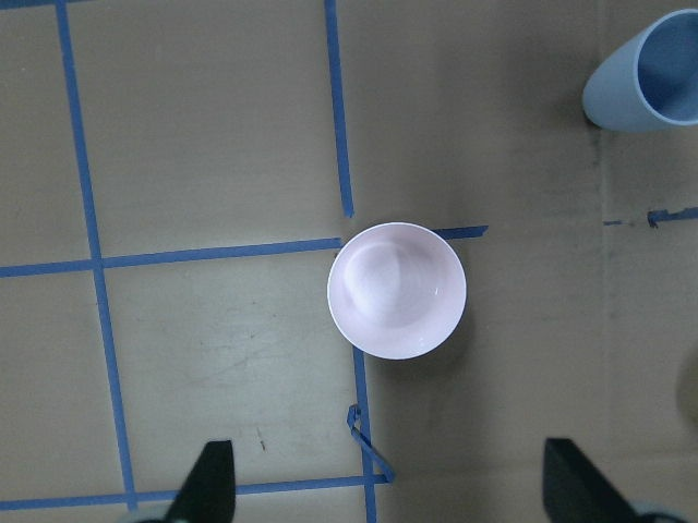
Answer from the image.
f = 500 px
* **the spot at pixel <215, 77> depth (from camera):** 0.454m
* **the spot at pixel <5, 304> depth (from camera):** 0.481m
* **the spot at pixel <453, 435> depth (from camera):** 0.497m
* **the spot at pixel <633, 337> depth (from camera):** 0.483m
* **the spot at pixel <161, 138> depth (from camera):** 0.461m
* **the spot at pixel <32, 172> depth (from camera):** 0.465m
